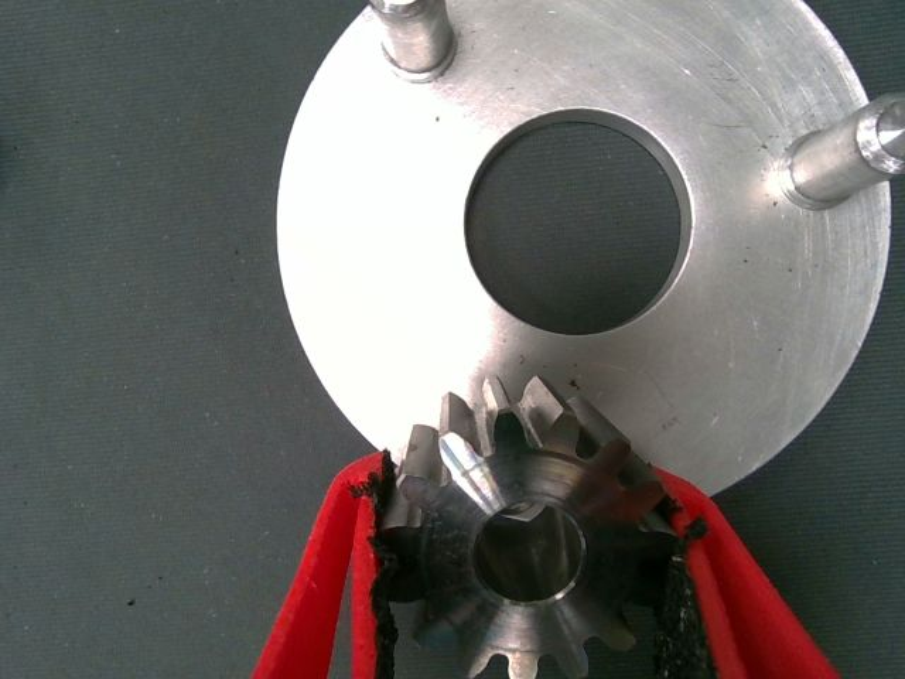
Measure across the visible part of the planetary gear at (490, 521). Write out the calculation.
Real span ≈ 4.0 cm
Edge pixels: (398, 484), (660, 589)
Span in the image = sqrt((660 - 398)^2 + (589 - 484)^2) = 282 px
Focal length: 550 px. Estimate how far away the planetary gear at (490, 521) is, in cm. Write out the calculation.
Depth = focal length * real span / span in the image = 550 * 4.0 / 282 = 7.8 cm
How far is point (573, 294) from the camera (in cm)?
12.5
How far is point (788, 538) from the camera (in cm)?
12.7
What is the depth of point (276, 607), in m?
0.133
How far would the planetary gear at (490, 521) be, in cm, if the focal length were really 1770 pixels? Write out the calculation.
Depth = focal length * real span / span in the image = 1770 * 4.0 / 282 = 25.1 cm
